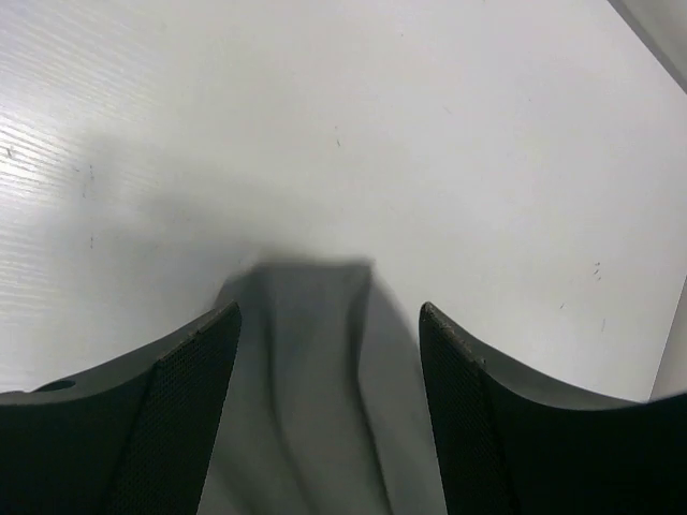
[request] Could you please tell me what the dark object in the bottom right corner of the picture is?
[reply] A gripper finger
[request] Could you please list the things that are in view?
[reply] Two black gripper fingers, a blurry grey shape between them, and a pale surface with small dark marks are in view.
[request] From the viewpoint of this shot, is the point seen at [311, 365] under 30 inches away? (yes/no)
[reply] Yes.
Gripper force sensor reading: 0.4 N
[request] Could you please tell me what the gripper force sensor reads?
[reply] 0.4 N
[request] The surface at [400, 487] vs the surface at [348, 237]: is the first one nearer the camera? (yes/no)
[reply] No.
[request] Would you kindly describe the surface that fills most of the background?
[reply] It is a plain, whitish, smooth surface with a few small dark scuffs.
